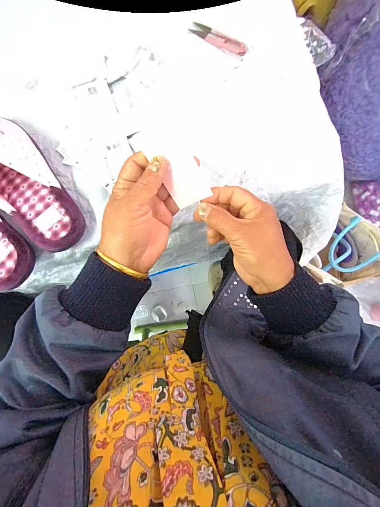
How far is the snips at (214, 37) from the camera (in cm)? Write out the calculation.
Edge pixels: (191, 28), (246, 53)
Physical span ≈ 10.0 cm
Span in the image = sqrt((246 - 191)^2 + (53 - 28)^2) = 60 px
Focal length ≈ 260 px
Depth = focal length * physical span / span in the image = 260 * 10.0 / 60 = 43.3 cm
